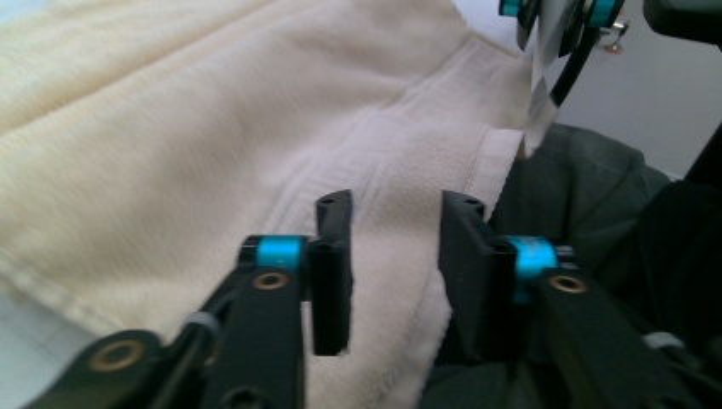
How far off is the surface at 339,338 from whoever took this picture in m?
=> 0.083
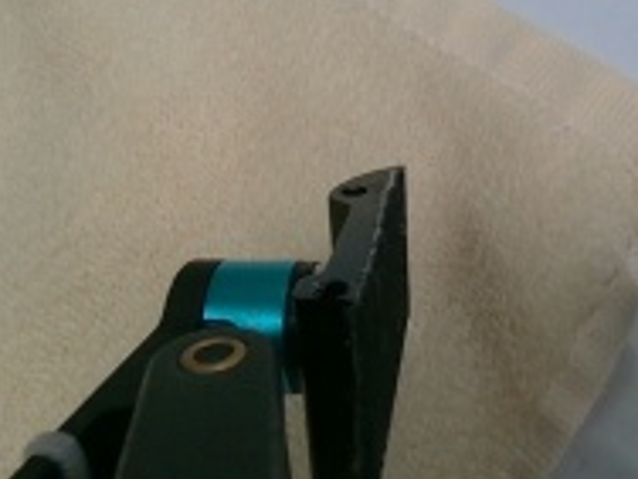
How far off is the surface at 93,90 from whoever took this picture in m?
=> 0.148
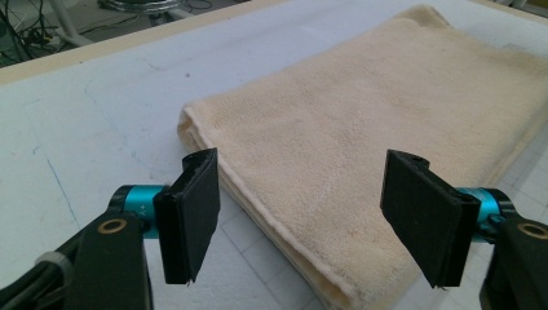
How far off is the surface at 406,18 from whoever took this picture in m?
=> 0.348
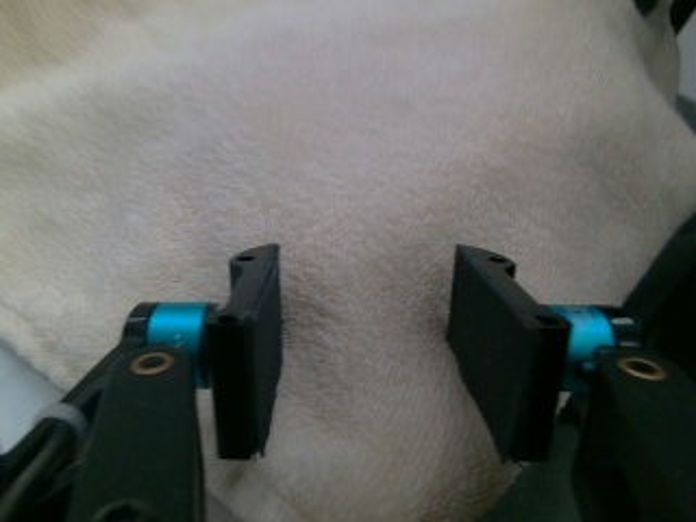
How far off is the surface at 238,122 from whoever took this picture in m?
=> 0.160
